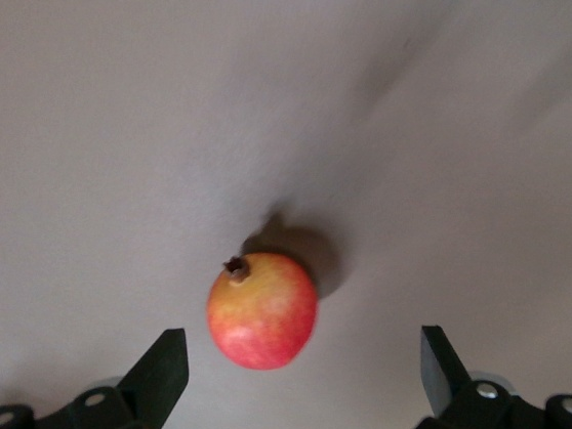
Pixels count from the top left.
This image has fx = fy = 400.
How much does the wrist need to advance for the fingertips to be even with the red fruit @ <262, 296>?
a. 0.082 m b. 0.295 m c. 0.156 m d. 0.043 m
a
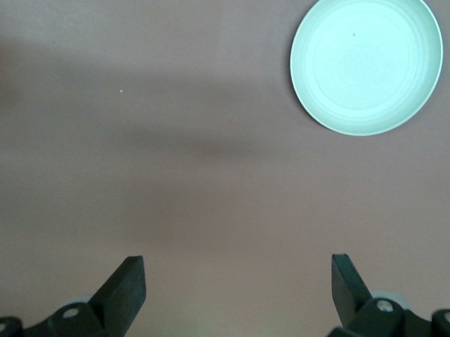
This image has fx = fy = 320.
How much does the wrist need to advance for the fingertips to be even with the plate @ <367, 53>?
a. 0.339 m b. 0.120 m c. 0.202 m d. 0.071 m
a
